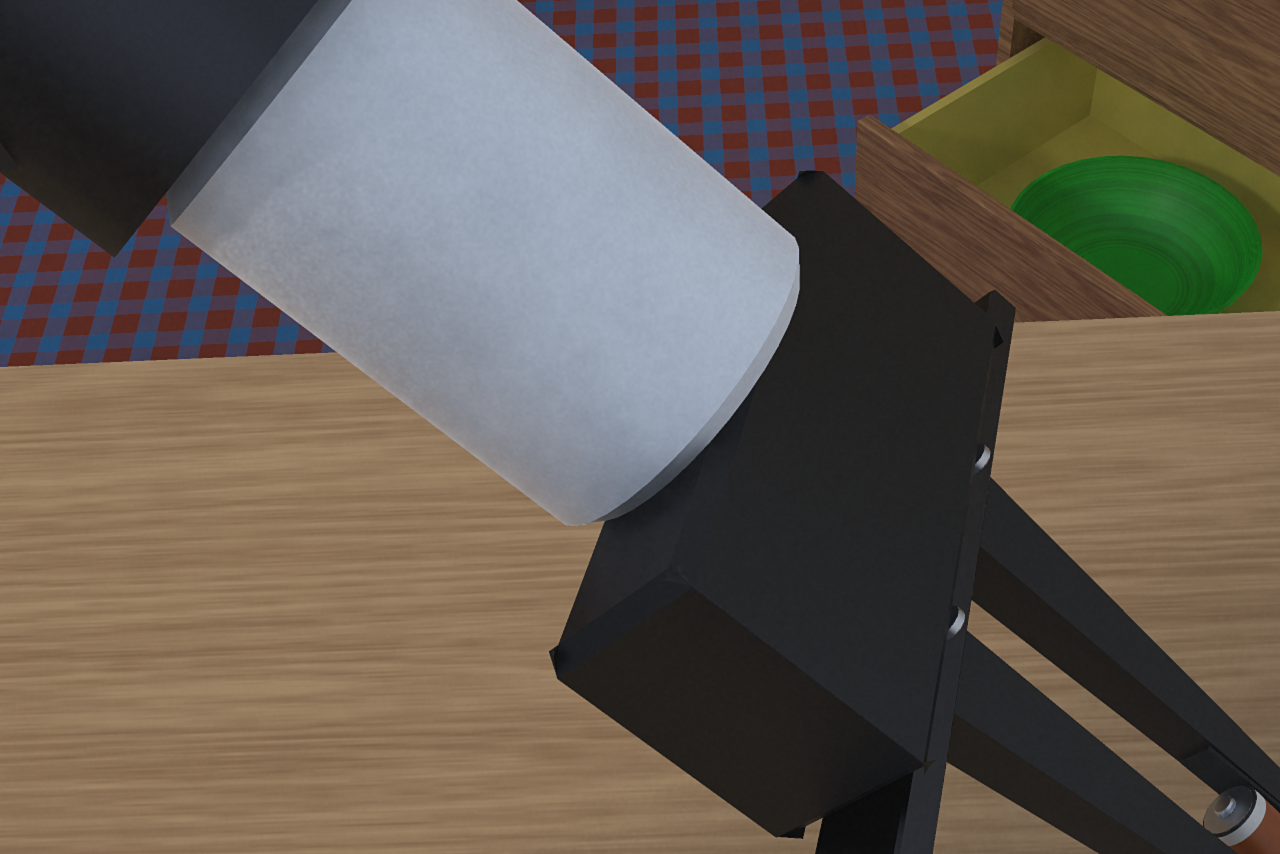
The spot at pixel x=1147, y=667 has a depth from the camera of 28.5 cm.
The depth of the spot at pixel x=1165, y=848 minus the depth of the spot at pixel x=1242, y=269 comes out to -105.2 cm.
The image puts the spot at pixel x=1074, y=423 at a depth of 51.2 cm.
